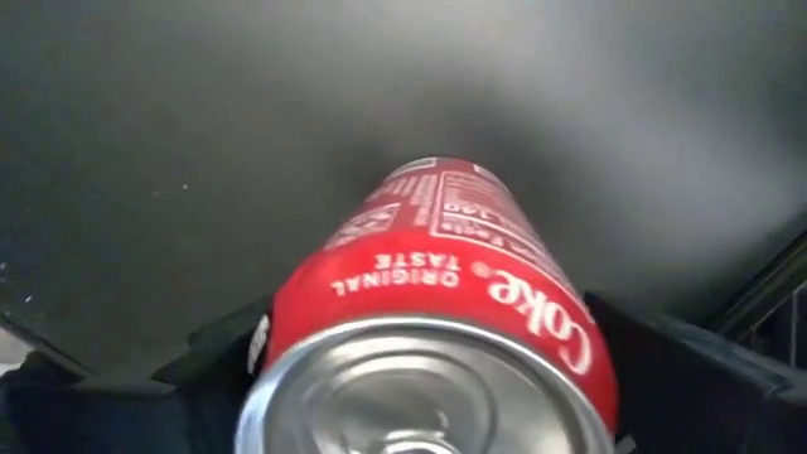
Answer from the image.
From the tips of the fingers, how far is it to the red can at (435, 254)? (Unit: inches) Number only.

1.7

